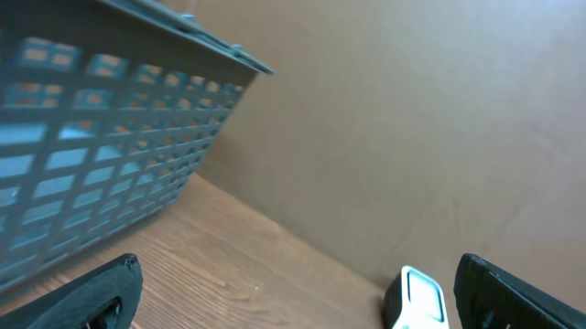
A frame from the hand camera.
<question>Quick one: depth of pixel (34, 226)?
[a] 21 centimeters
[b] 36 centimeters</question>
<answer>[a] 21 centimeters</answer>
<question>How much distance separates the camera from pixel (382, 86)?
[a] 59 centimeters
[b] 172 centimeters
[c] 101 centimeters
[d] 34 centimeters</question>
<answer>[a] 59 centimeters</answer>
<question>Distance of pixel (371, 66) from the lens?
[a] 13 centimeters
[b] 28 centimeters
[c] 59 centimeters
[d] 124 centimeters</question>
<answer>[c] 59 centimeters</answer>
